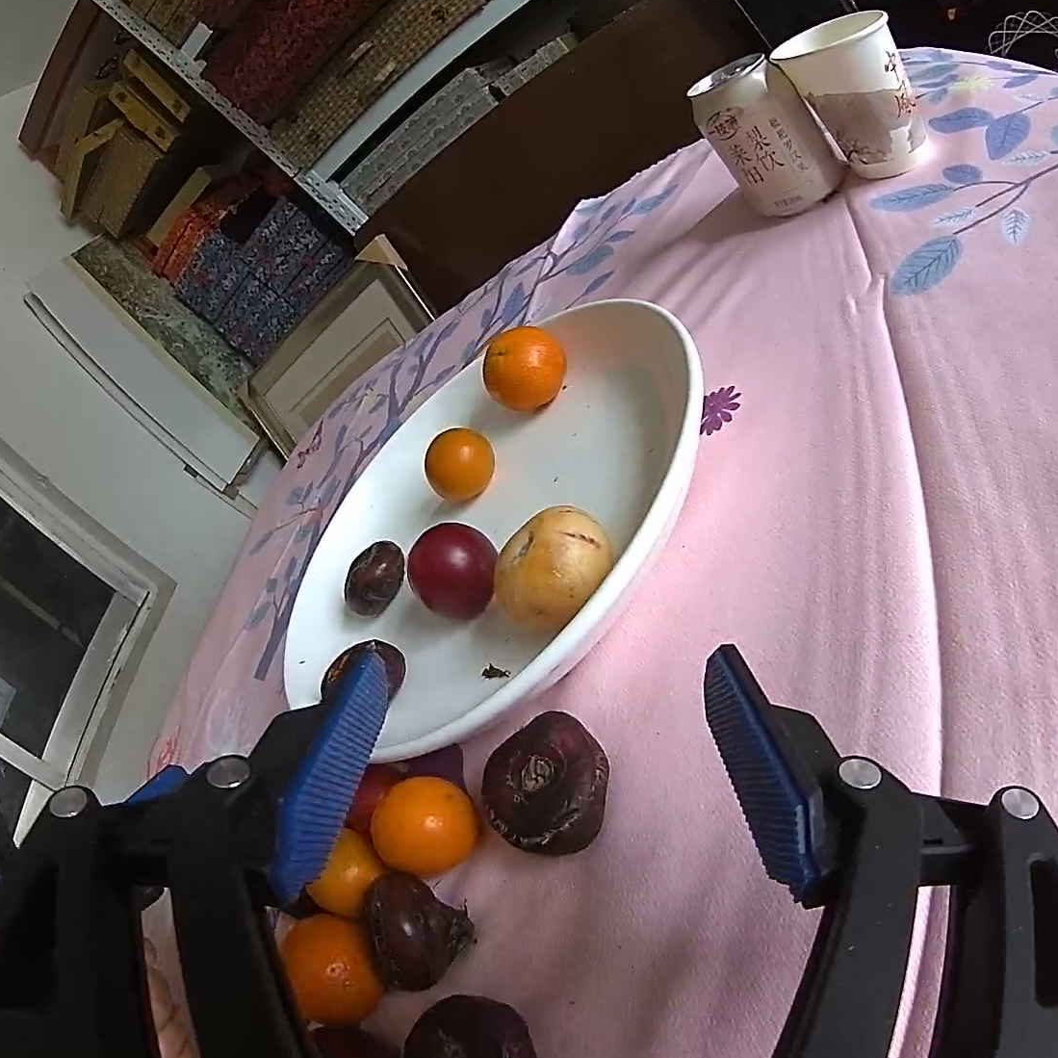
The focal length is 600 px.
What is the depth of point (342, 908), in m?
0.170
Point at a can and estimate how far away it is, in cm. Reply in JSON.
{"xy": [755, 119], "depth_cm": 25.2}
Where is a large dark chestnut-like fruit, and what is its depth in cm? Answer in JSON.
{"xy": [418, 936], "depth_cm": 13.6}
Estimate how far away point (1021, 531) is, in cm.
11.7
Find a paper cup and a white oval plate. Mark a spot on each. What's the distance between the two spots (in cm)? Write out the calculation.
Paper cup: pixel (845, 66), depth ≈ 20.1 cm
White oval plate: pixel (616, 441), depth ≈ 26.1 cm
Gap across the image ≈ 21.6 cm
Depth gap = 26.1 − 20.1 = 6.0 cm
Straight-line distance = √(gap across the image² + depth gap²) = √(21.6² + 6.0²) = 22.4 cm
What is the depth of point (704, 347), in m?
0.271
